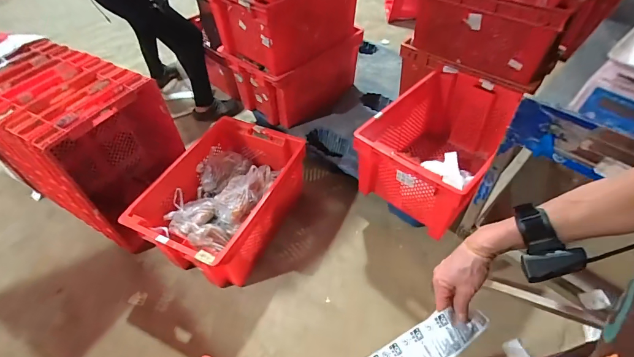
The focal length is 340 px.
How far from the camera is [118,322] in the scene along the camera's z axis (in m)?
1.329

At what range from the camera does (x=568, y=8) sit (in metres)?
1.231

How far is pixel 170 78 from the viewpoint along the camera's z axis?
254.8cm

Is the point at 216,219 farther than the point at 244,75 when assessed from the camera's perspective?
No

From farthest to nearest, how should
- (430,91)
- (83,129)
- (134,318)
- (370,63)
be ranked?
1. (370,63)
2. (430,91)
3. (134,318)
4. (83,129)

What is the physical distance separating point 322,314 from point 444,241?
60.8cm

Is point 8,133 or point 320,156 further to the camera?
point 320,156

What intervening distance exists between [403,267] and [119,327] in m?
1.133

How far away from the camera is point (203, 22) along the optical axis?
218.7 cm

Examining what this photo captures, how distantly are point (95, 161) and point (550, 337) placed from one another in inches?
74.86

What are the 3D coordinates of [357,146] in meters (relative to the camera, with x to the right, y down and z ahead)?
(0.155, -0.122, 1.301)

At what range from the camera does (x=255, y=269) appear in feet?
4.757

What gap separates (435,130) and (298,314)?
3.153 feet

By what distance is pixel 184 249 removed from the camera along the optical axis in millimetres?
1113

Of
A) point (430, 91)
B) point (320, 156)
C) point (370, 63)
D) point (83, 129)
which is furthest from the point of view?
point (370, 63)

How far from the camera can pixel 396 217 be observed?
155.8 cm

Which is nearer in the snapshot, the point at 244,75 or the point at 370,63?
the point at 244,75

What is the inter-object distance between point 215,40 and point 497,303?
2.138 metres

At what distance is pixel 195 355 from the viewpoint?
3.880 feet

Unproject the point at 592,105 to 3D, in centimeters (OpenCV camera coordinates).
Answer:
(52.3, -13.8, 65.2)

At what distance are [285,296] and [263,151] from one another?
0.644 meters

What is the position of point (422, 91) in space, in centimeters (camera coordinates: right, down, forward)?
(45.1, -37.0, 146.3)

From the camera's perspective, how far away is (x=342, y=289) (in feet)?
4.372
